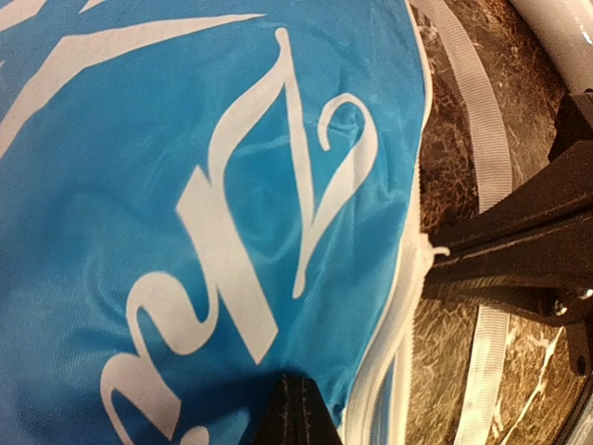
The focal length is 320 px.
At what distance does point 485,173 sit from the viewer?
13.6 centimetres

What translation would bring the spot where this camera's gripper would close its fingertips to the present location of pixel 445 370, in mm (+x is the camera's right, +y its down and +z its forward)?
(67, 11, 27)

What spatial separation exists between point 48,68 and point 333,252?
0.093 m

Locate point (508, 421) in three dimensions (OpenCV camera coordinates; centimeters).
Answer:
(13.6, 12.2, 13.7)

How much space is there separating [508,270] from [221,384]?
0.085 meters

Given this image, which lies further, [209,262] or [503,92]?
[503,92]

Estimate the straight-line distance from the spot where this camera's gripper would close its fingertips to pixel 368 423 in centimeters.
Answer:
2.9

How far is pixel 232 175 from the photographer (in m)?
0.075

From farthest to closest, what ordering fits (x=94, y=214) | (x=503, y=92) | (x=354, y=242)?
(x=503, y=92) > (x=354, y=242) > (x=94, y=214)

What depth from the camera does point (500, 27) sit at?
164 mm

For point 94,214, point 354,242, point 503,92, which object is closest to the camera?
point 94,214

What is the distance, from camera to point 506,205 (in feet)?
0.267

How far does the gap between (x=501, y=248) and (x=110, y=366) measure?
0.108 meters

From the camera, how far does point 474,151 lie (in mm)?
135

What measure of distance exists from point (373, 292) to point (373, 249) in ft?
0.041

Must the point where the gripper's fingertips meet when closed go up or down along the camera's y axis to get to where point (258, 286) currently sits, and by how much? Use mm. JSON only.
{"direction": "up", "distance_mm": 38}

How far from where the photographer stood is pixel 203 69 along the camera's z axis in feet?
0.243

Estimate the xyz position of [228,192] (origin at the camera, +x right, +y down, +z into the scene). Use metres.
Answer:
(-0.014, -0.007, 0.074)

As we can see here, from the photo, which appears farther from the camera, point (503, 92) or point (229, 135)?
point (503, 92)

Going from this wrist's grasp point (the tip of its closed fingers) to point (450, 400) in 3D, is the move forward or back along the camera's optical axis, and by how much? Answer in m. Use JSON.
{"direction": "forward", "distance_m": 0.028}

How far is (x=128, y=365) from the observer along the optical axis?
63 mm

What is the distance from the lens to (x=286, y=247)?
0.080 m

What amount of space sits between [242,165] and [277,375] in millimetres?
58

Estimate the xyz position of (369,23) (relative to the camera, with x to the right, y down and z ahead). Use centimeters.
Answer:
(2.7, -6.7, 9.0)

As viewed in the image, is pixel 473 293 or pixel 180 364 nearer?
pixel 180 364

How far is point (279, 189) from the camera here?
0.079 m

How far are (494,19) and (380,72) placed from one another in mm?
173
